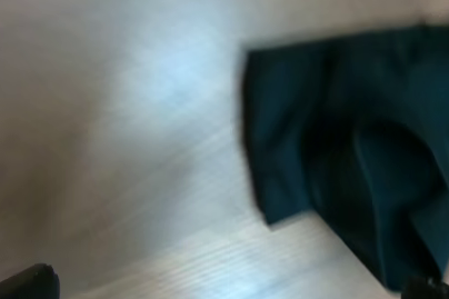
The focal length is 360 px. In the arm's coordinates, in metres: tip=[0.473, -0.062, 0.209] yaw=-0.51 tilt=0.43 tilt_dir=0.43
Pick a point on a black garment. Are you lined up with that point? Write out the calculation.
Black garment: at (367, 101)
Spot straight below the gripper: (163, 168)
Gap right in the picture: about 0.156 m
Gap up in the picture: about 0.056 m
Picture right, in the arm's axes = (cos(yaw), sin(yaw)) = (cos(-0.51), sin(-0.51)) = (0.873, -0.488)
Picture up, in the arm's axes = (-sin(yaw), cos(yaw)) = (0.488, 0.873)
Move = gap right * picture right + gap up * picture up = 0.156 * (0.873, -0.488) + 0.056 * (0.488, 0.873) = (0.164, -0.027) m
Goal = tip + move = (0.473, -0.062) + (0.164, -0.027) = (0.637, -0.089) m
Length of the move = sqrt(0.164^2 + (-0.027)^2) = 0.166 m
Lined up (within 0.02 m)? 0.166 >= 0.02, so no
